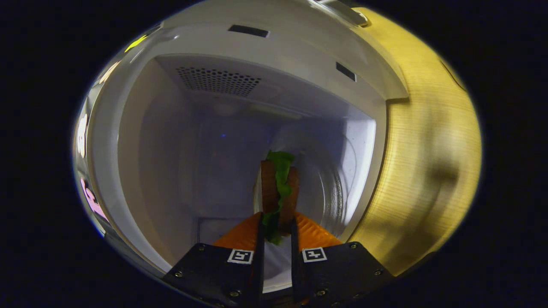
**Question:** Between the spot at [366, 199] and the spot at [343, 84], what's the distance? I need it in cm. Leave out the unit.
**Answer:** 13.0

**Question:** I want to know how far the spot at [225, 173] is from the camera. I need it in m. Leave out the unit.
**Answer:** 0.282

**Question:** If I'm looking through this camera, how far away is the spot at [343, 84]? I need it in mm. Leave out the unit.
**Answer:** 78

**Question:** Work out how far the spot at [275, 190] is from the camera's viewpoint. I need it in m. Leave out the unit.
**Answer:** 0.115

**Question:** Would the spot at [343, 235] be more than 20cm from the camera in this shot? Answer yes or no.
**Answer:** No

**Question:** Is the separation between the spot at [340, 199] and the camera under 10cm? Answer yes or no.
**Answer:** No

